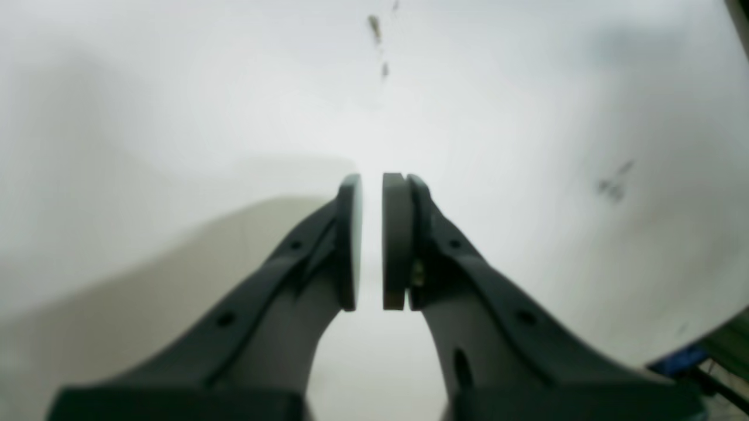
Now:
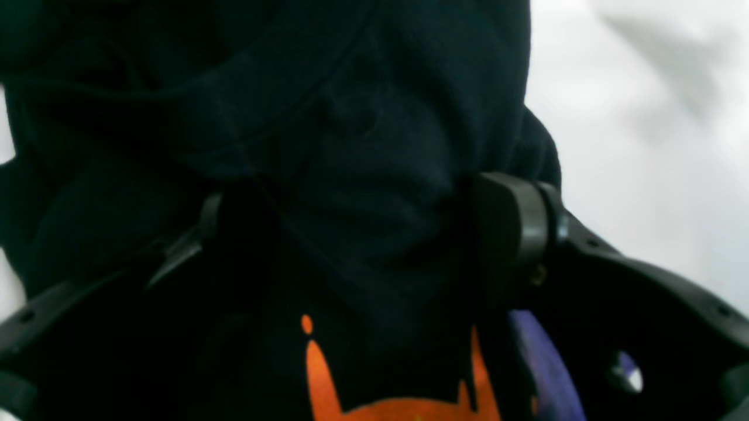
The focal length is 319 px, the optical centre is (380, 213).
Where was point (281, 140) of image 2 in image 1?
out of view
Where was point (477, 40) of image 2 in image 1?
out of view
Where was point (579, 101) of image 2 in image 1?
out of view
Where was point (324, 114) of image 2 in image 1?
out of view
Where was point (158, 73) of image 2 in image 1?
out of view
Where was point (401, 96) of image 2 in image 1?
out of view
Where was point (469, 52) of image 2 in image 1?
out of view
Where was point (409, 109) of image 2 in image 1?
out of view
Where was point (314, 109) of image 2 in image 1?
out of view
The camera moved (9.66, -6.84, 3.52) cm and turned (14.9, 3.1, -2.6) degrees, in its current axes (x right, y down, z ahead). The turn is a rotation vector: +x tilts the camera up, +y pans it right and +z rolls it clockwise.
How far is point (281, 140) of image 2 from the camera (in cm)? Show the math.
Same point in image 1: out of view, so can't triangulate
Estimated depth ≈ 10.0 cm
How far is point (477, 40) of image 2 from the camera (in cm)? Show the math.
Same point in image 1: out of view, so can't triangulate
Estimated depth ≈ 10.5 cm
